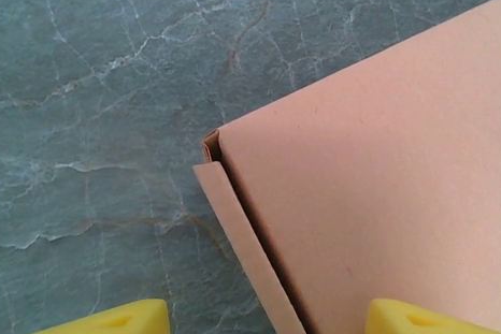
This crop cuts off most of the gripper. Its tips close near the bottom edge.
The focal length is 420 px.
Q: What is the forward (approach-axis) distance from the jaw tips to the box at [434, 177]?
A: 2.2 cm
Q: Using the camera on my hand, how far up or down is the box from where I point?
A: Up 2.4 cm
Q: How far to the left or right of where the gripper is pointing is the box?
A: Right 4.1 cm
